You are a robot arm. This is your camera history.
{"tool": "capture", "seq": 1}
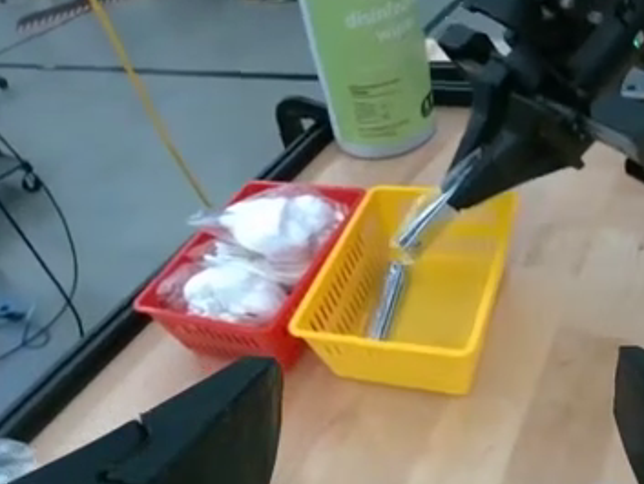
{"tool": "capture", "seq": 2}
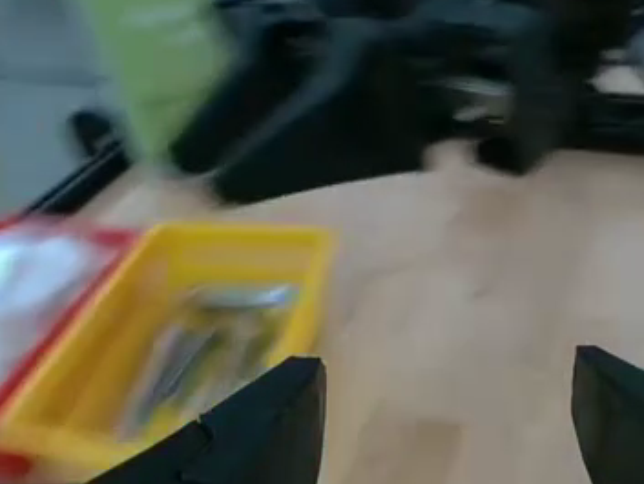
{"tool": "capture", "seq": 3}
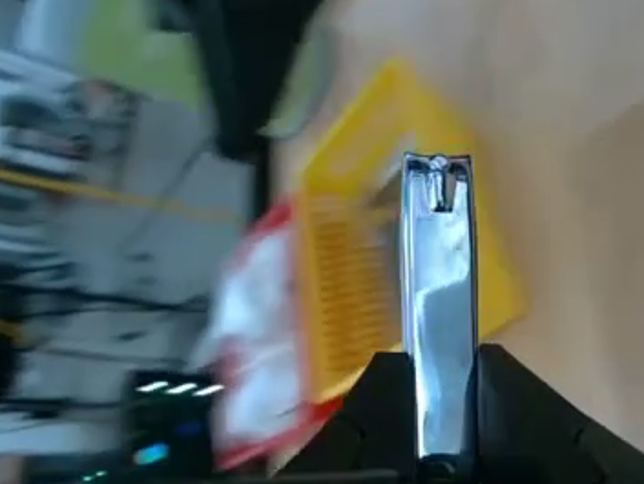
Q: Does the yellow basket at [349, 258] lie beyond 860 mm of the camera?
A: No.
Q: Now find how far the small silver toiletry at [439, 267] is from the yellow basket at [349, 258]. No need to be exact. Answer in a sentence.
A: A string stretched from the yellow basket at [349, 258] to the small silver toiletry at [439, 267] would measure 264 mm.
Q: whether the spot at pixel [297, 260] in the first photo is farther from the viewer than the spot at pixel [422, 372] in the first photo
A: Yes.
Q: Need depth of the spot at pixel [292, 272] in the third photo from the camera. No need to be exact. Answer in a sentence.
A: The spot at pixel [292, 272] in the third photo is at a depth of 369 mm.
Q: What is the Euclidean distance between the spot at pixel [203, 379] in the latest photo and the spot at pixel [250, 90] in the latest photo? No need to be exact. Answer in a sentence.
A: The direct distance between the spot at pixel [203, 379] in the latest photo and the spot at pixel [250, 90] in the latest photo works out to 2508 mm.
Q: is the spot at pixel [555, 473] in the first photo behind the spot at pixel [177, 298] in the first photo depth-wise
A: No.
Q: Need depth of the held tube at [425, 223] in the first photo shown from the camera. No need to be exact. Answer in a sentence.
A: Relative to the camera, the held tube at [425, 223] in the first photo shown sits at a depth of 361 mm.
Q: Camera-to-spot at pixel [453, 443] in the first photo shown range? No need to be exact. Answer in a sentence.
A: Relative to the camera, the spot at pixel [453, 443] in the first photo shown sits at a depth of 326 mm.
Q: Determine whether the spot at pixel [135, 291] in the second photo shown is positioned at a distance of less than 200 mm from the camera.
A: No.
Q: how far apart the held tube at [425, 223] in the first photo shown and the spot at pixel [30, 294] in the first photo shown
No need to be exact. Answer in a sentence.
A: The straight-line distance between the held tube at [425, 223] in the first photo shown and the spot at pixel [30, 294] in the first photo shown is 2116 mm.
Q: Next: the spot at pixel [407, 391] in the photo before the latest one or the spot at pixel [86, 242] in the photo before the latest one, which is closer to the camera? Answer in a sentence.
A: From the camera's viewpoint, the closer of the spot at pixel [407, 391] in the photo before the latest one and the spot at pixel [86, 242] in the photo before the latest one is the spot at pixel [407, 391] in the photo before the latest one.
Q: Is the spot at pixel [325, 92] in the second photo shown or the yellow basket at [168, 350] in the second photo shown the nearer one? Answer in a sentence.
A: Depth-wise, of the spot at pixel [325, 92] in the second photo shown and the yellow basket at [168, 350] in the second photo shown, the nearer is the spot at pixel [325, 92] in the second photo shown.
